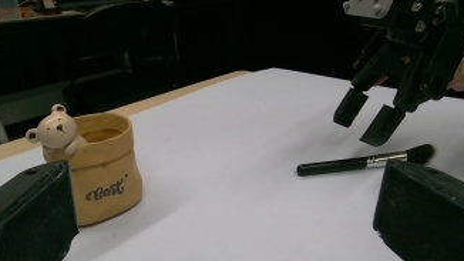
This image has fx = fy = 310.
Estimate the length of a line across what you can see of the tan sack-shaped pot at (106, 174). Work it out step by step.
Real size: about 9.9 cm
Edges: (76, 117), (123, 211)
Size in pixels = sqrt((123 - 76)^2 + (211 - 117)^2) = 105 px
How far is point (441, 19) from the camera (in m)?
0.252
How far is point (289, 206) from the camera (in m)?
0.288
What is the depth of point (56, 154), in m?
0.234
